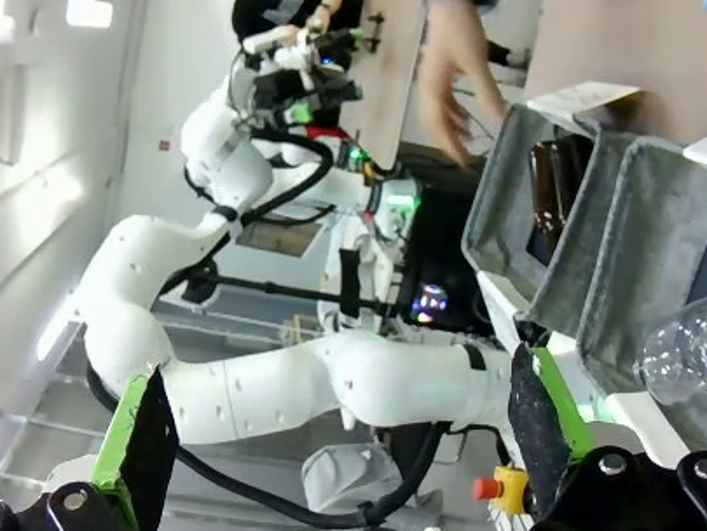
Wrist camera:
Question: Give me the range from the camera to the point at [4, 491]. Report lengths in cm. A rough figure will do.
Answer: 290

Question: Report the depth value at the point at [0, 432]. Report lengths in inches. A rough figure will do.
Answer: 128

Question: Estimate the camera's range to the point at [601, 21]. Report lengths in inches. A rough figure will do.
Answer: 30

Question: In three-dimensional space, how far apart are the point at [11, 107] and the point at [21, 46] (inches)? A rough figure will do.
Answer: 13

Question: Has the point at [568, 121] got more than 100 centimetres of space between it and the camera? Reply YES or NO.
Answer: NO

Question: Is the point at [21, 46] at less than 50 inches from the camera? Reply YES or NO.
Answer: NO

